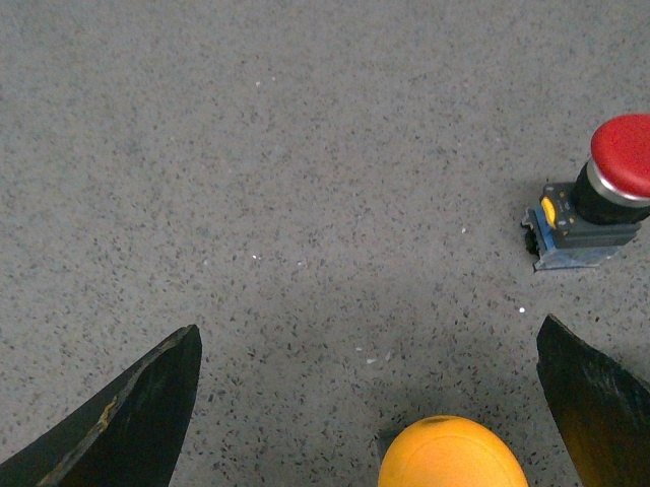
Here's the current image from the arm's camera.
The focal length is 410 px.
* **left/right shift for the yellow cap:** 0.9 inches to the right
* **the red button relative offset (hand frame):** 3.8 inches to the right, 1.0 inches up and 2.5 inches forward
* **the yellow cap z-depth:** 4.0 inches
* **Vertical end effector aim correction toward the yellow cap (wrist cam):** Down
